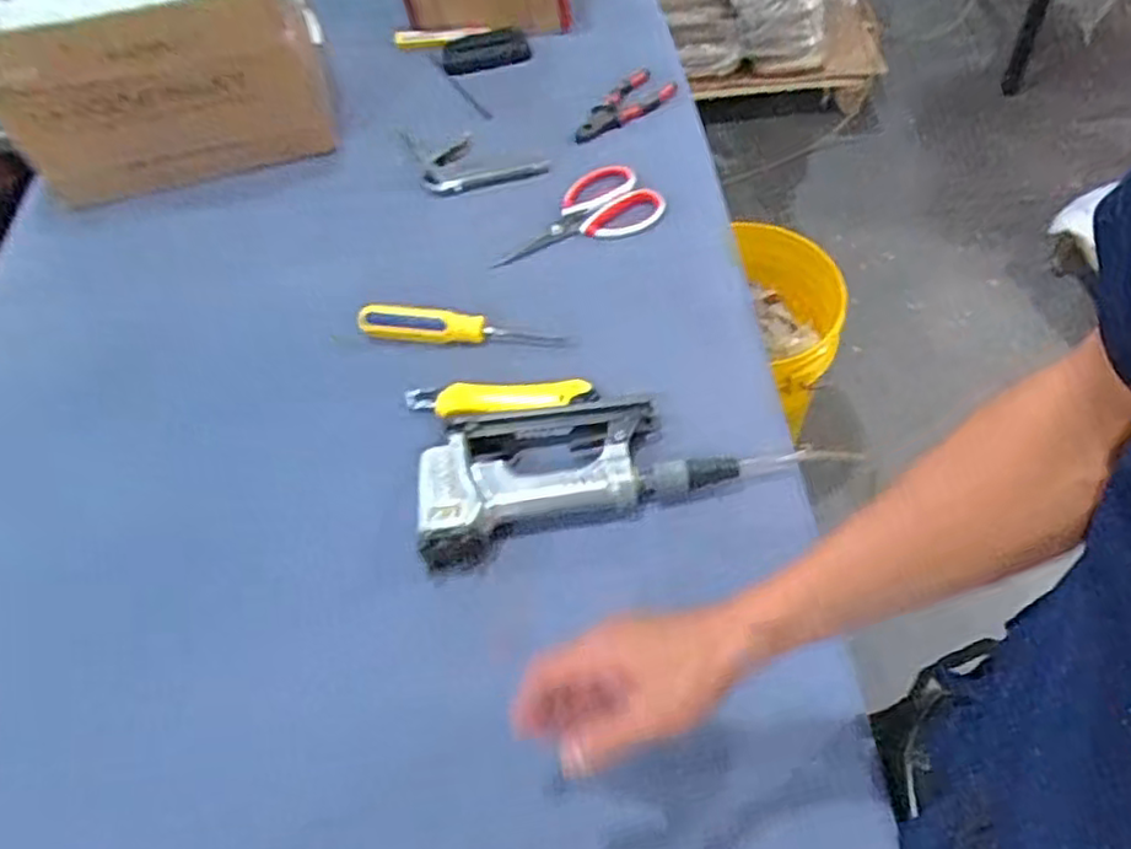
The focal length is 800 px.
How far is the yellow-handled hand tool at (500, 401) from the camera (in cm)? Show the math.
Opposite edges: (406, 404), (594, 386)
Physical size parallel to the image plane ~ 16.5 cm
Size in pixels = sqrt((594 - 406)**2 + (404 - 386)**2) = 189 px
Depth = focal length * physical size / size in pixels = 800 * 16.5 / 189 = 69.8 cm
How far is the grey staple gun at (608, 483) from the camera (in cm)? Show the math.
Opposite edges: (416, 550), (697, 461)
Physical size parallel to the image plane ~ 24.5 cm
Size in pixels = sqrt((697 - 416)**2 + (550 - 461)**2) = 295 px
Depth = focal length * physical size / size in pixels = 800 * 24.5 / 295 = 66.4 cm
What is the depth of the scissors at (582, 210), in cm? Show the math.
Opposite edges: (495, 263), (655, 225)
Physical size parallel to the image plane ~ 17.2 cm
Size in pixels = sqrt((655 - 495)**2 + (263 - 225)**2) = 164 px
Depth = focal length * physical size / size in pixels = 800 * 17.2 / 164 = 83.9 cm
